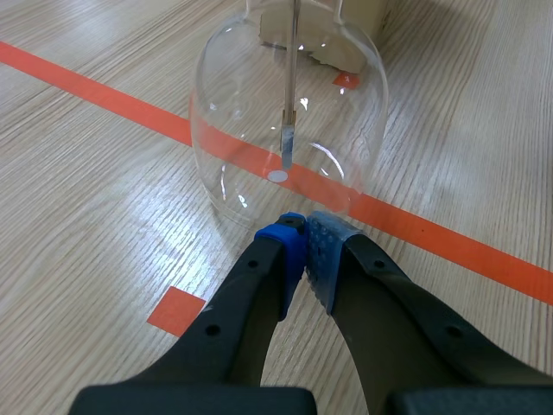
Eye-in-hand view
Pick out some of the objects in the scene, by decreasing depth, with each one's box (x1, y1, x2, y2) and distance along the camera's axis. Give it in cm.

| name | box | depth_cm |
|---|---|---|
| beige box | [260, 0, 395, 73] | 26.5 |
| clear glass flask | [189, 0, 388, 227] | 25.1 |

